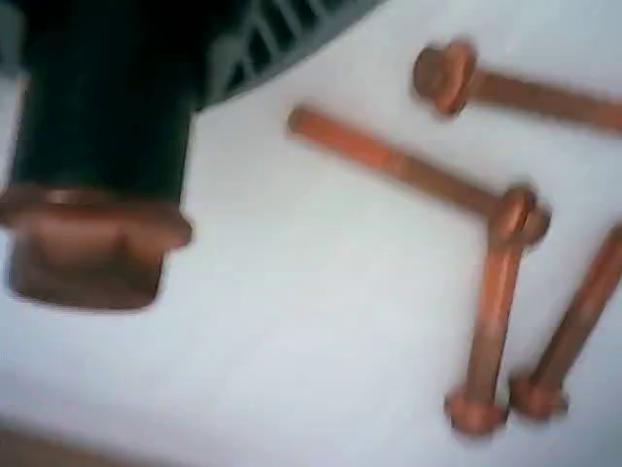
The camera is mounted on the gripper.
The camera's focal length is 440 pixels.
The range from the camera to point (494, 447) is 19.6 cm.
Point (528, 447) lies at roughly 19.6 cm from the camera.
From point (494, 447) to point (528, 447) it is 1.5 cm.
